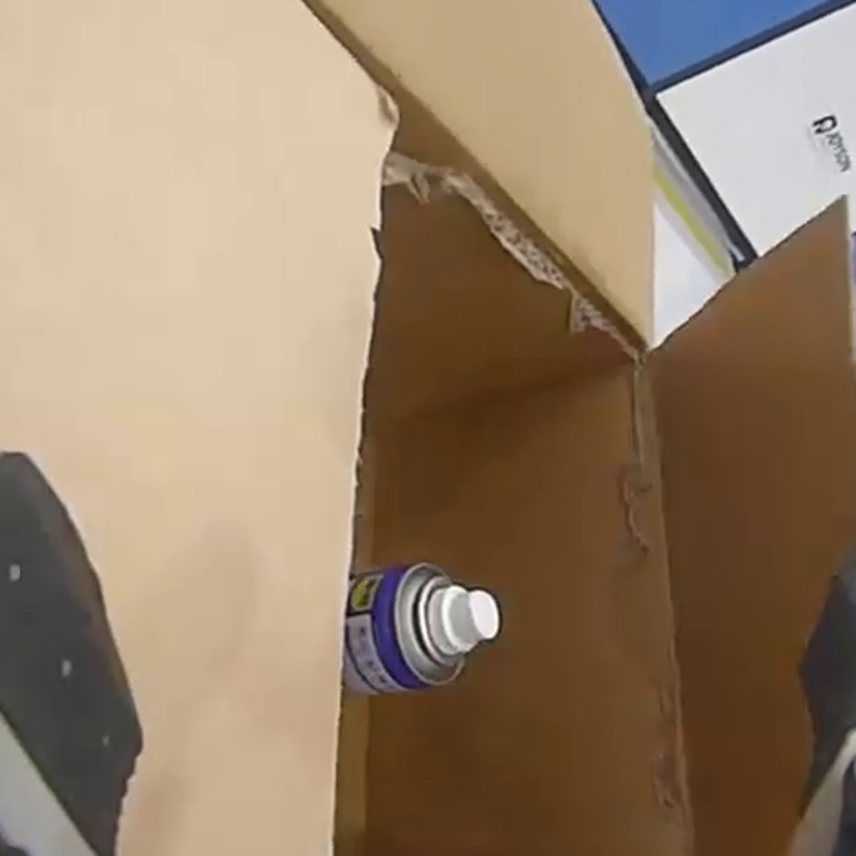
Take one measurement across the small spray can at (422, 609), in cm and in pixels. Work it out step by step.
True size ≈ 4.2 cm
Endpoints: (422, 564), (422, 687)
Apparent size = 687 - 564 = 123 px
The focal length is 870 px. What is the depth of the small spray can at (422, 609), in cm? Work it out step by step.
Depth = focal length · true size / apparent size = 870 · 4.2 / 123 = 29.7 cm
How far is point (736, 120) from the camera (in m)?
3.16
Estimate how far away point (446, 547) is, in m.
0.42
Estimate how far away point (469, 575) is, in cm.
41.0
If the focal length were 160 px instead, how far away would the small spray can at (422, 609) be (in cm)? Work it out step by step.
Depth = focal length · true size / apparent size = 160 · 4.2 / 123 = 5.5 cm
